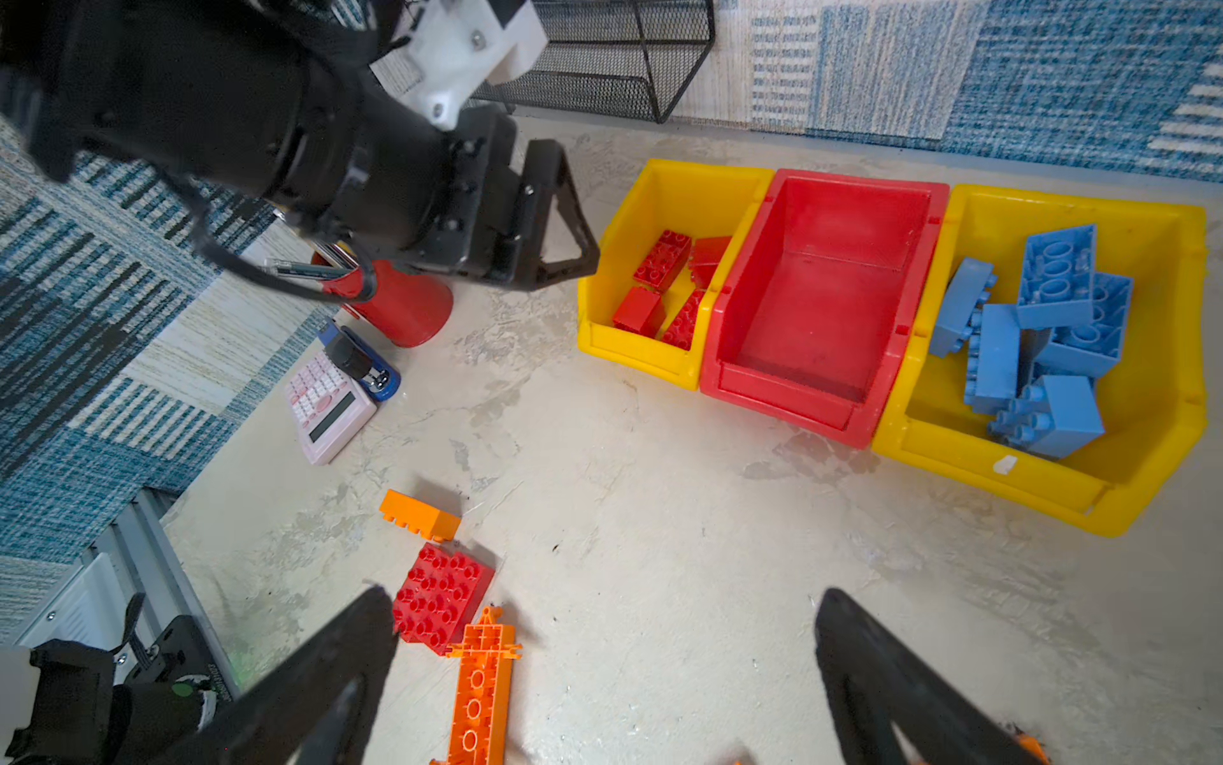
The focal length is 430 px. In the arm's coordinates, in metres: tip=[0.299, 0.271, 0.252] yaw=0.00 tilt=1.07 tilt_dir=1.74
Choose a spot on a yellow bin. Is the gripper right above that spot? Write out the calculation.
Yellow bin: at (698, 200)
Going straight down, the gripper lands at: (714, 663)
Gap right in the picture ≈ 0.038 m, after correcting for the viewing angle (in raw pixels, the point is left of the landing spot)
Gap up in the picture ≈ 0.353 m
Picture right, in the arm's axes = (cos(yaw), sin(yaw)) = (cos(0.00), sin(0.00)) = (1.000, 0.000)
Picture up, in the arm's axes = (-sin(yaw), cos(yaw)) = (0.000, 1.000)
Move = gap right · picture right + gap up · picture up = 0.038 · (1.000, 0.000) + 0.353 · (0.000, 1.000) = (0.038, 0.353) m
New position = tip + move = (0.299, 0.271) + (0.038, 0.353) = (0.337, 0.624) m
Distance to move = √(0.038² + 0.353²) = 0.355 m
Lined up (within 0.02 m)? 0.355 ≥ 0.02, so no
